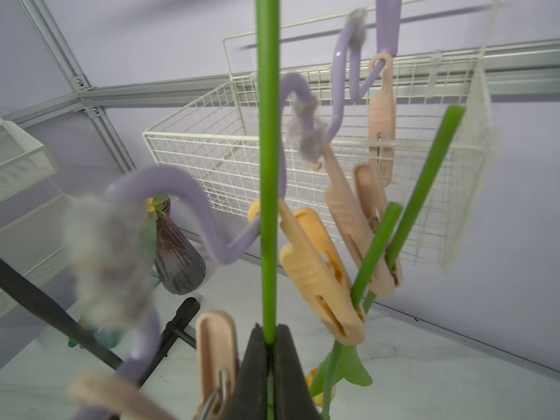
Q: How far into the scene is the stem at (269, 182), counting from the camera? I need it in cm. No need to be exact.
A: around 6 cm
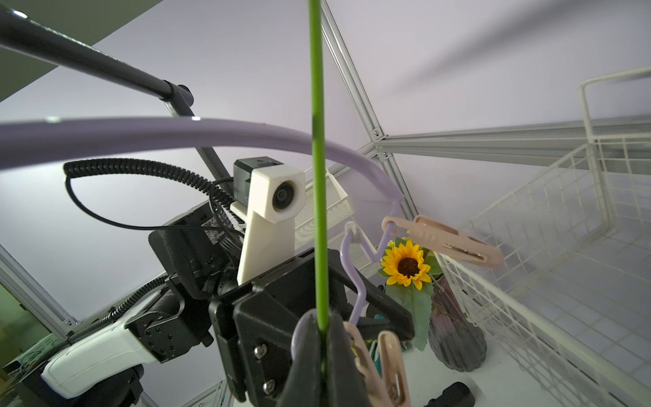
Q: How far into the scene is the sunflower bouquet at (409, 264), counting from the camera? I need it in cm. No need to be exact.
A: around 38 cm
